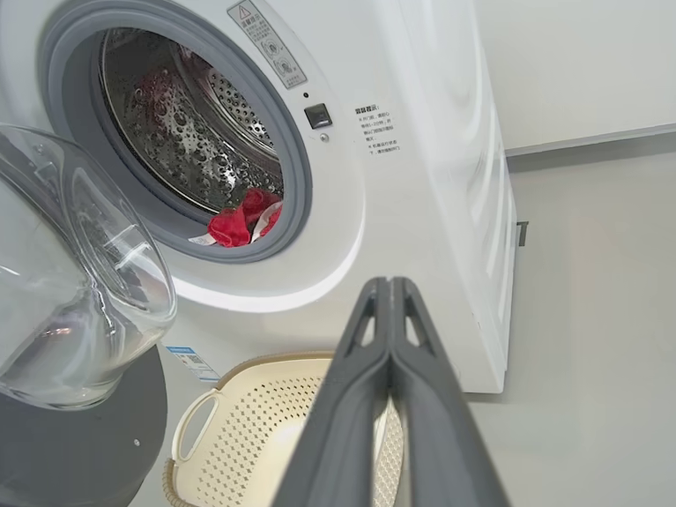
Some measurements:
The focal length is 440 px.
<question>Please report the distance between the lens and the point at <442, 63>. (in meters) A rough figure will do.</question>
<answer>0.46 meters.</answer>
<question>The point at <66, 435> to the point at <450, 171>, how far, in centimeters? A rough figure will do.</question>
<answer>Around 41 centimeters.</answer>
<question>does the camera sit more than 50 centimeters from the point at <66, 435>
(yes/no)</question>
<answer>no</answer>
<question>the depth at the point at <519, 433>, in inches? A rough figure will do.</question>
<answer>Approximately 21 inches.</answer>
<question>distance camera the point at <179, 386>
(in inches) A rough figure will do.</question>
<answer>Around 36 inches.</answer>
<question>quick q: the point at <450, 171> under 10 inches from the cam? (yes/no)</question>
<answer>no</answer>
